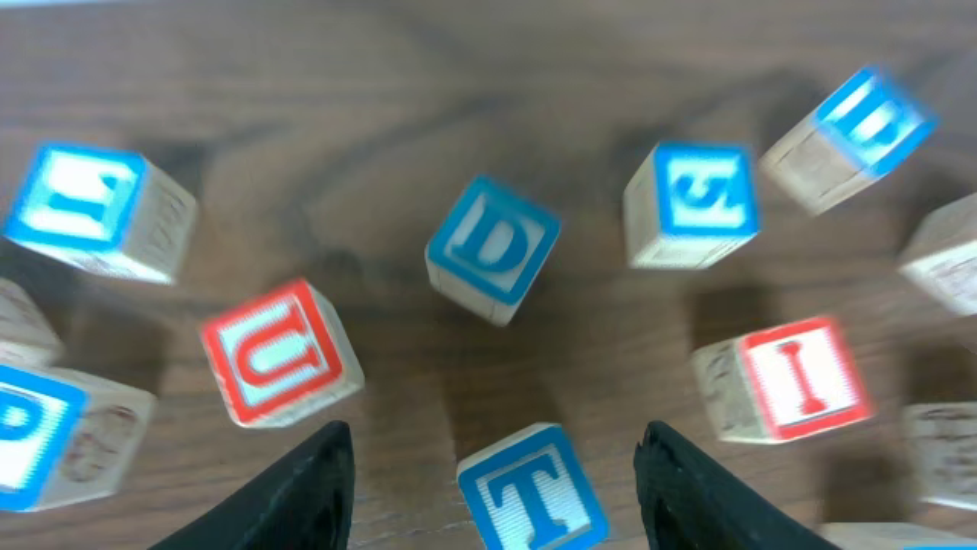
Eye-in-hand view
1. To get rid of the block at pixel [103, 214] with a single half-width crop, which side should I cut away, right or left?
left
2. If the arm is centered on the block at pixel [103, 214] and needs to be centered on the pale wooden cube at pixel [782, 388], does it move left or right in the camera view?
right
